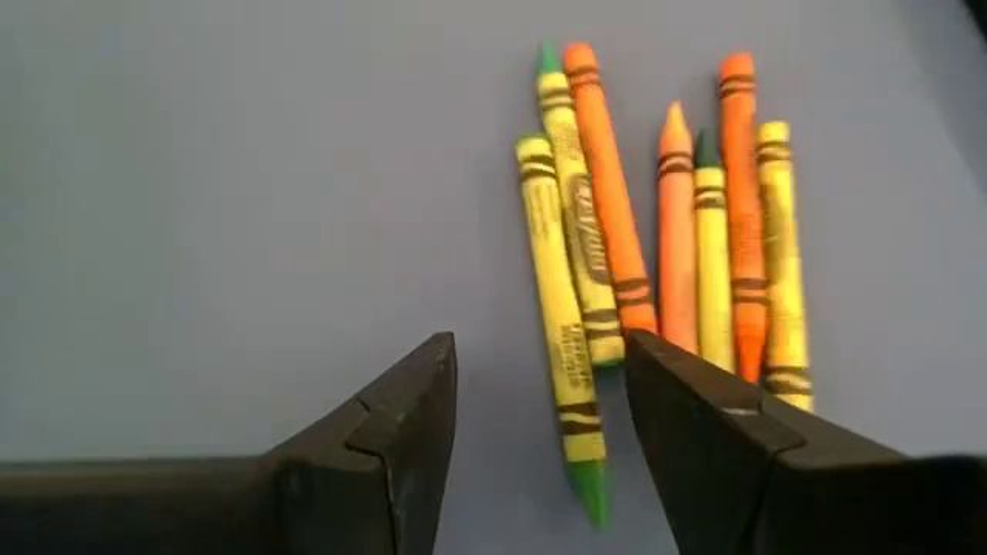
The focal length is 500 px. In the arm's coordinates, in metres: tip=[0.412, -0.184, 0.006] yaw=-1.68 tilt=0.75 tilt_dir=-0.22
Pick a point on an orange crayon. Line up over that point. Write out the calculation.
Orange crayon: pixel (639, 316)
Going straight down, the gripper lands at: (535, 364)
Error right in the image ≈ 0.022 m
Error up in the image ≈ 0.009 m
Image right, in the arm's axes = (cos(yaw), sin(yaw)) = (cos(-1.68), sin(-1.68)) = (-0.109, -0.994)
Image up, in the arm's axes = (-sin(yaw), cos(yaw)) = (0.994, -0.109)
Move = error right · image right + error up · image up = 0.022 · (-0.109, -0.994) + 0.009 · (0.994, -0.109) = (0.007, -0.023) m
Target = tip + move = (0.412, -0.184) + (0.007, -0.023) = (0.419, -0.207) m
Length of the move = √(0.007² + (-0.023)²) = 0.024 m
Already lined up (within 0.02 m)? 0.024 ≥ 0.02, so no
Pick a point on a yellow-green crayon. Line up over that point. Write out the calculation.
Yellow-green crayon: pixel (580, 423)
Going straight down, the gripper lands at: (535, 364)
Error right in the image ≈ 0.007 m
Error up in the image ≈ -0.013 m
Image right, in the arm's axes = (cos(yaw), sin(yaw)) = (cos(-1.68), sin(-1.68)) = (-0.109, -0.994)
Image up, in the arm's axes = (-sin(yaw), cos(yaw)) = (0.994, -0.109)
Move = error right · image right + error up · image up = 0.007 · (-0.109, -0.994) + (-0.013) · (0.994, -0.109) = (-0.014, -0.006) m
Target = tip + move = (0.412, -0.184) + (-0.014, -0.006) = (0.398, -0.190) m
Length of the move = √((-0.014)² + (-0.006)²) = 0.015 m
Already lined up (within 0.02 m)? 0.015 < 0.02, so yes
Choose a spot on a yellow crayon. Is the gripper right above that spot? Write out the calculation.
Yellow crayon: pixel (588, 252)
Going straight down, the gripper lands at: (535, 364)
Error right in the image ≈ 0.011 m
Error up in the image ≈ 0.024 m
Image right, in the arm's axes = (cos(yaw), sin(yaw)) = (cos(-1.68), sin(-1.68)) = (-0.109, -0.994)
Image up, in the arm's axes = (-sin(yaw), cos(yaw)) = (0.994, -0.109)
Move = error right · image right + error up · image up = 0.011 · (-0.109, -0.994) + 0.024 · (0.994, -0.109) = (0.023, -0.014) m
Target = tip + move = (0.412, -0.184) + (0.023, -0.014) = (0.435, -0.198) m
Length of the move = √(0.023² + (-0.014)²) = 0.027 m
Lined up (within 0.02 m)? 0.027 ≥ 0.02, so no
